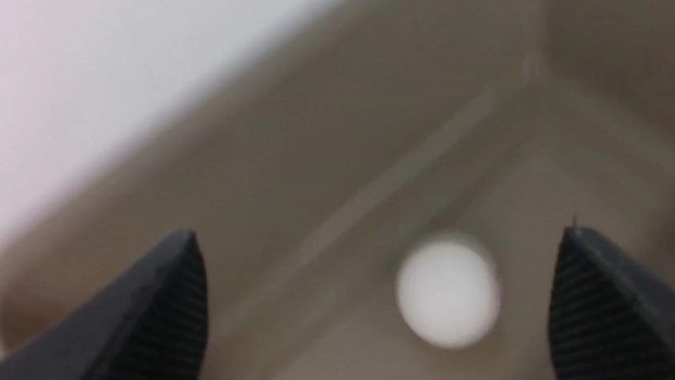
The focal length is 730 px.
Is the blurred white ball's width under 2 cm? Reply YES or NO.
NO
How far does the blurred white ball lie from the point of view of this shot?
27.8 cm
